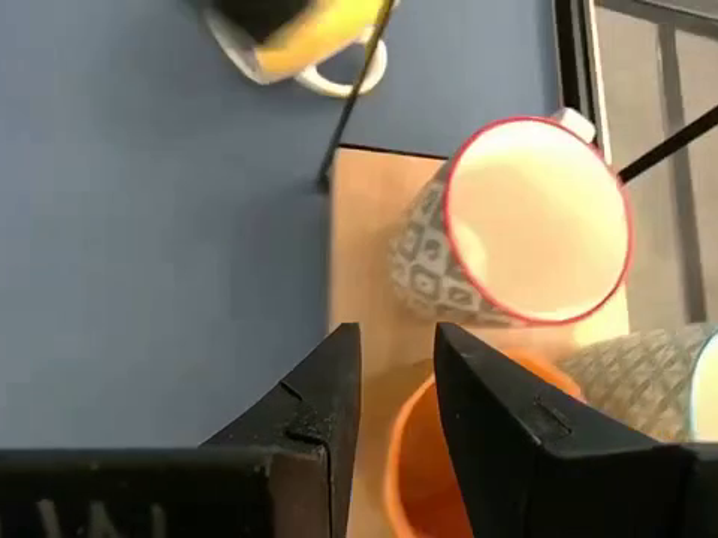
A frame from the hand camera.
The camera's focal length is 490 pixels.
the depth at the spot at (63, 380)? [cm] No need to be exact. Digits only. 26
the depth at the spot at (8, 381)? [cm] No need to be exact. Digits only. 26
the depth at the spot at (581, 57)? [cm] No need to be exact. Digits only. 39
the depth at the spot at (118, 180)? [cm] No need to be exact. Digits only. 29
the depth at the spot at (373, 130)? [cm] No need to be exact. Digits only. 34
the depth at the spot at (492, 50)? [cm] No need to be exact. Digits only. 39
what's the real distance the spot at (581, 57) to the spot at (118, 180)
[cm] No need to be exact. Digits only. 36
